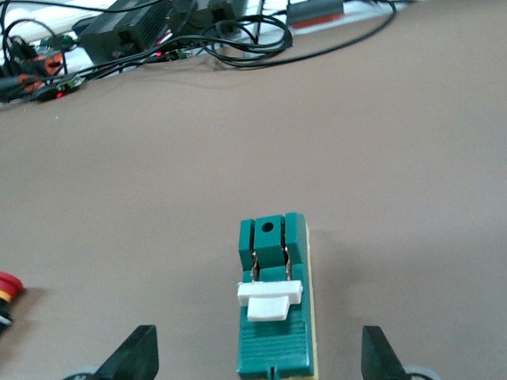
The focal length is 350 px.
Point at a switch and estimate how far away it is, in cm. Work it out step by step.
Location: (274, 304)
Opposite edges: (240, 303), (312, 299)
Size in pixels = √((312 - 240)² + (303 - 299)²) = 72 px
Actual size ≈ 4.6 cm
Distance = focal length · actual size / size in pixels = 350 · 4.6 / 72 = 22.4 cm
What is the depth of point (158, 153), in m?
0.41
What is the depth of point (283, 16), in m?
0.58
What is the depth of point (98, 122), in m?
0.50
